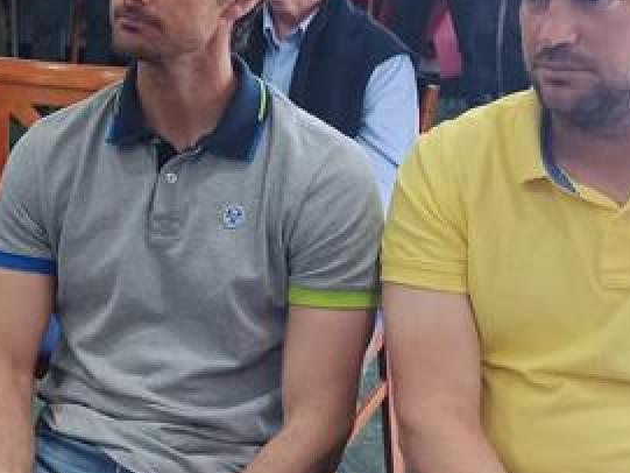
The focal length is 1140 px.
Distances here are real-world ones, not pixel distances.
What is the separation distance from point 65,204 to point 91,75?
2.39 feet

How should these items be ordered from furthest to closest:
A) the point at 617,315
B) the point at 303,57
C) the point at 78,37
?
the point at 78,37
the point at 303,57
the point at 617,315

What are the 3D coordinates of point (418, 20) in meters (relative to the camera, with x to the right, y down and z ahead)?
(0.39, -0.82, 4.40)

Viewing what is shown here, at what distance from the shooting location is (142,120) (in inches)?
54.5

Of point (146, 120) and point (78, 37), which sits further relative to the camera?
point (78, 37)

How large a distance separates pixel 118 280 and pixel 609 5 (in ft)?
2.07

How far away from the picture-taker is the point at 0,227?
1.40 meters

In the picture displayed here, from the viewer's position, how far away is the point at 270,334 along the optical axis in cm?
137

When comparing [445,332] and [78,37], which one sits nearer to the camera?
[445,332]

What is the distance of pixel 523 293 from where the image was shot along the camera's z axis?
1274mm

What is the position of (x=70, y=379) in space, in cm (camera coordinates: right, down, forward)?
(-31, 18, 142)

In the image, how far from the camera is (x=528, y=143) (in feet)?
4.23

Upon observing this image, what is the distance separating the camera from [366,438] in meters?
2.46

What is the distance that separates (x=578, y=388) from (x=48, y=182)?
0.66 m

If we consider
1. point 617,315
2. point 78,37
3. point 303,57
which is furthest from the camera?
point 78,37

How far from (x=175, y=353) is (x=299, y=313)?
0.16m

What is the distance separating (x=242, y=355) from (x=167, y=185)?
223 millimetres

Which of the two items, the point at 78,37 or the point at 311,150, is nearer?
the point at 311,150

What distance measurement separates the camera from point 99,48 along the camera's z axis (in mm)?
4968

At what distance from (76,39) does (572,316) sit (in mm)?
4462

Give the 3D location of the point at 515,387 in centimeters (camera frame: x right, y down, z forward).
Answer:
(22, 17, 130)

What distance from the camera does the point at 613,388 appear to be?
126 centimetres

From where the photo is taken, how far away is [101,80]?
6.73ft
